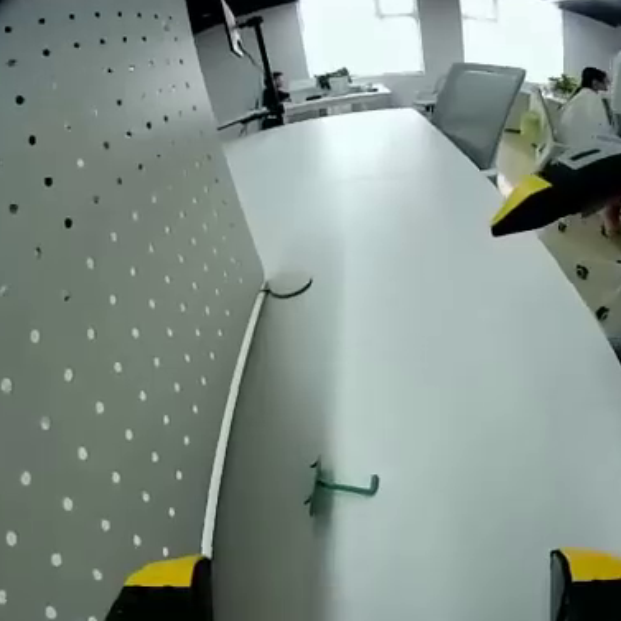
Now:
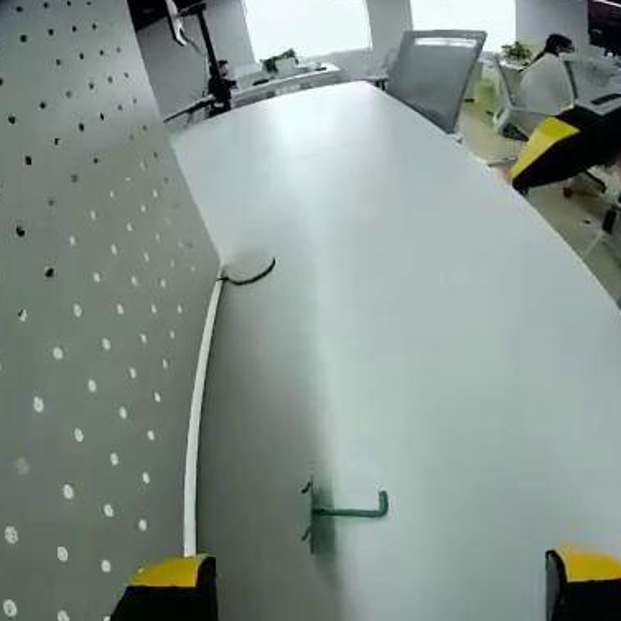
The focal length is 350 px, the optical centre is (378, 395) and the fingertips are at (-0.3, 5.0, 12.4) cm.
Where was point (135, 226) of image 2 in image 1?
[185, 231]
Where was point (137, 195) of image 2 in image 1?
[188, 199]
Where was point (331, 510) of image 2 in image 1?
[332, 484]
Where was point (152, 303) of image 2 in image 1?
[189, 304]
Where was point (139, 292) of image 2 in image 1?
[181, 293]
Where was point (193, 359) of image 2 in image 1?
[231, 364]
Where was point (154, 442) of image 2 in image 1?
[186, 445]
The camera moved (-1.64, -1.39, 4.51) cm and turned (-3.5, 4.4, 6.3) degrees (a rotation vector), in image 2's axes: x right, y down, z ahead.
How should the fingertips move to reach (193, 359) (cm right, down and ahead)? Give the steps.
Match in image 1: (231, 364)
Lens distortion: too large to triangulate
Estimated depth ≈ 23.5 cm
Right of the camera ≈ -13.9 cm
Down from the camera ≈ -2.7 cm
From the fingertips = (right, down, depth) − fingertips = (-13.9, -2.7, 23.5) − (-0.3, 5.0, 12.4) = (-13.6, -7.7, 11.1) cm
Between the fingers? no
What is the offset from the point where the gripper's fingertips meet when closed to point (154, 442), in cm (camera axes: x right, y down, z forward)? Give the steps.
Match in image 1: (186, 445)
Lens distortion: too large to triangulate
Estimated depth ≈ 16.8 cm
Right of the camera ≈ -12.8 cm
Down from the camera ≈ 2.6 cm
From the fingertips = (right, down, depth) − fingertips = (-12.8, 2.6, 16.8) − (-0.3, 5.0, 12.4) = (-12.5, -2.4, 4.4) cm
Between the fingers? no
